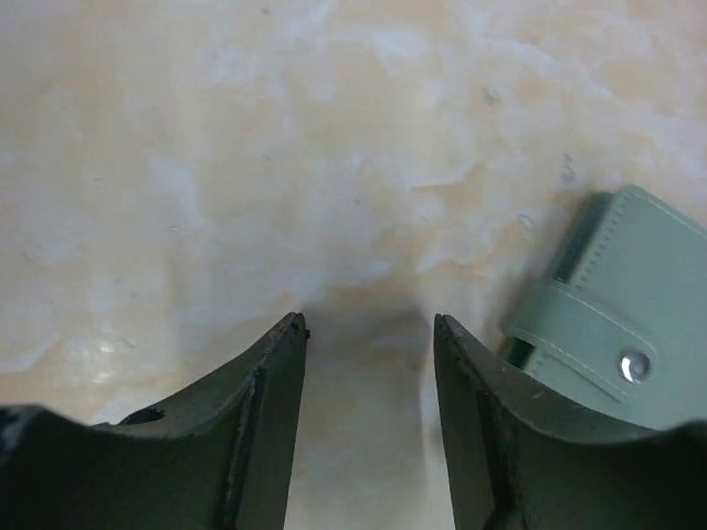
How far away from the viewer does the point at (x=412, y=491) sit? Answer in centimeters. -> 15 centimeters
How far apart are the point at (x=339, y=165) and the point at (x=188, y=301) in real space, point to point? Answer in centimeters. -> 7 centimeters
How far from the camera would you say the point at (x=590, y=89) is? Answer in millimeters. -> 172 millimeters
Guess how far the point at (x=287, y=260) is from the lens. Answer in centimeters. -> 16 centimeters
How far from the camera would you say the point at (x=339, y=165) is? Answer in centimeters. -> 16 centimeters
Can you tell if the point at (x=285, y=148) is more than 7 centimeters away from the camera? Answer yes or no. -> yes
